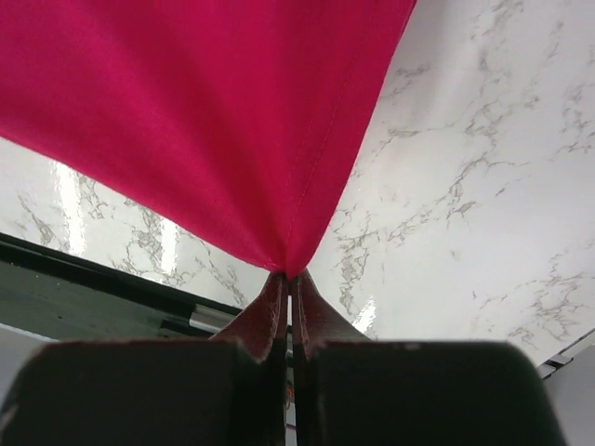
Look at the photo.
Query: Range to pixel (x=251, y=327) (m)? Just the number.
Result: 0.085
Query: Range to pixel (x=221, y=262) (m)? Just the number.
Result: 0.297
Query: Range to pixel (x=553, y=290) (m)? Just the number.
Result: 0.259
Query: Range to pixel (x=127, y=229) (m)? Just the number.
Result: 0.290
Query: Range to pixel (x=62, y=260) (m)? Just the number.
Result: 0.330
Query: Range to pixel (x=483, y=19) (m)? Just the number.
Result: 0.167
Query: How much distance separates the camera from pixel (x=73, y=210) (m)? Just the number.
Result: 0.287
